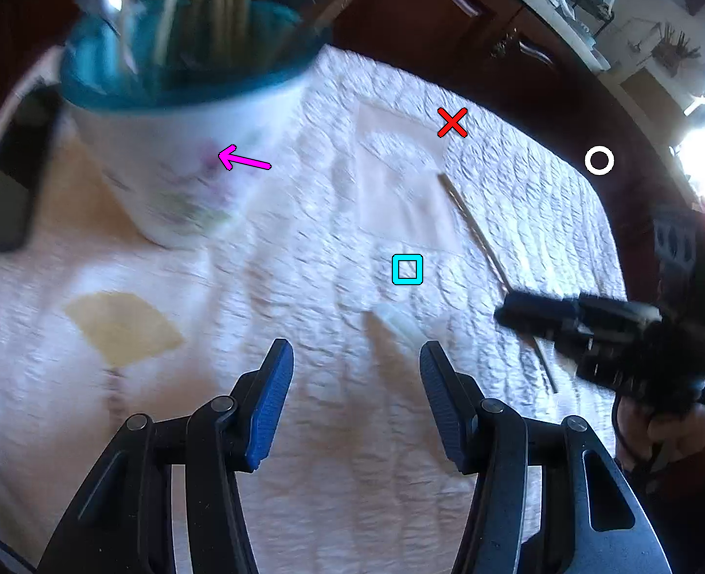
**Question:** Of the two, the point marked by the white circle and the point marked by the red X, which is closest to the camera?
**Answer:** The point marked by the red X, it seems.

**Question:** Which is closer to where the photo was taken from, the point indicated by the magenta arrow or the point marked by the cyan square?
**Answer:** Looks like the point indicated by the magenta arrow.

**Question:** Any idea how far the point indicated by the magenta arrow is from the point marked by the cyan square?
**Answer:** That's roughly 149 mm.

